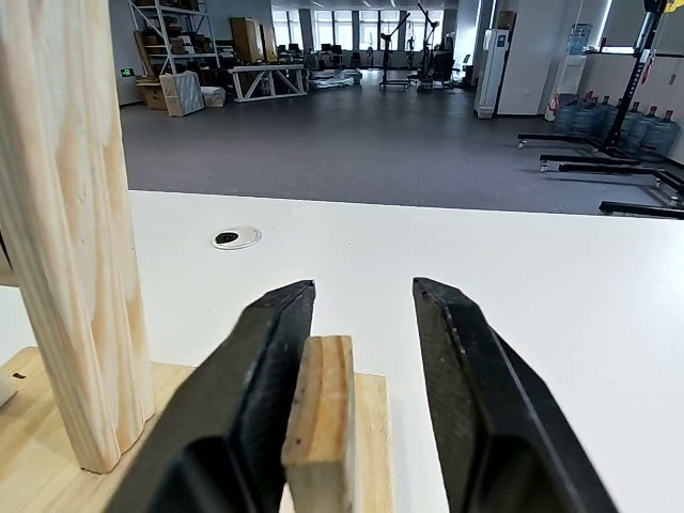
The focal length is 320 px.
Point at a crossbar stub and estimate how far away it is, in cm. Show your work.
Location: (317, 407)
Opposite edges: (289, 424), (354, 424)
Span in pixels = 354 - 289 = 65 px
Actual span: about 1.3 cm
Distance from the camera = focal length * actual span / span in pixels = 320 * 1.3 / 65 = 6.4 cm
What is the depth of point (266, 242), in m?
0.415
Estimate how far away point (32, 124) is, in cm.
8.6
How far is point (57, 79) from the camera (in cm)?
8.9
